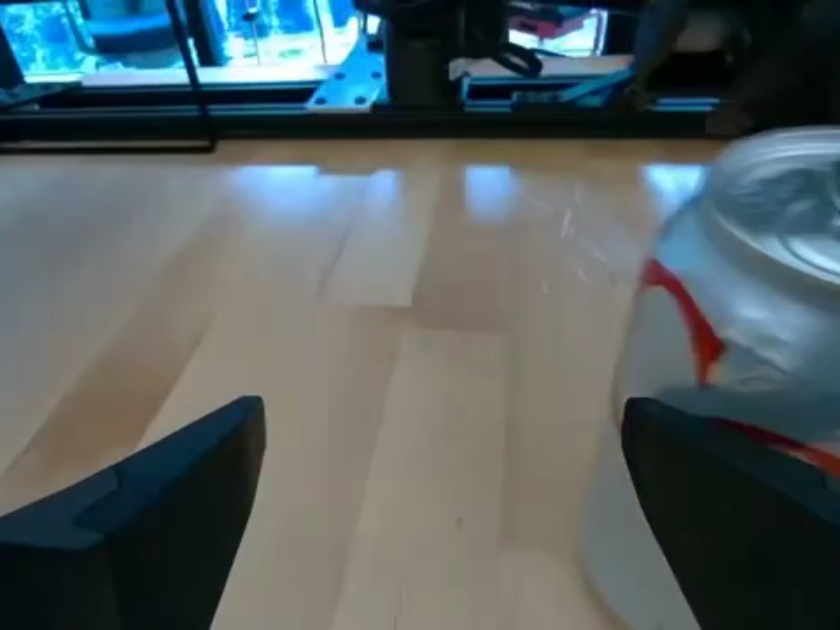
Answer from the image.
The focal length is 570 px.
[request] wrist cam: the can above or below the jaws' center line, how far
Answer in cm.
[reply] up by 2.2 cm
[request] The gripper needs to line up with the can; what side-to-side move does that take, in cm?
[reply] right by 5.2 cm
